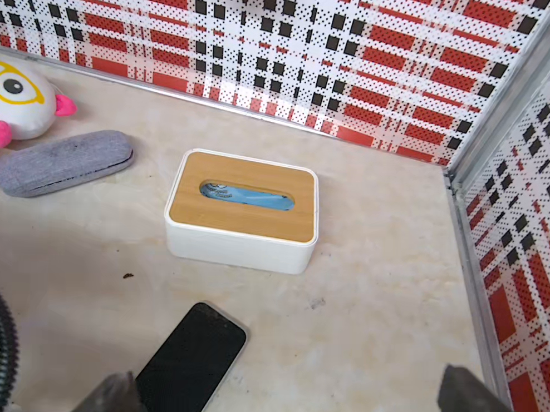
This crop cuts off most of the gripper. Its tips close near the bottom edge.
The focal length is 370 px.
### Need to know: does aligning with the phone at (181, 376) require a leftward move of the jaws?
yes

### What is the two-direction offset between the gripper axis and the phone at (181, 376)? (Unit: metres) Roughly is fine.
left: 0.10 metres / down: 0.23 metres

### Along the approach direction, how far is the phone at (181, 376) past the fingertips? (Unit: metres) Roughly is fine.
0.19 metres

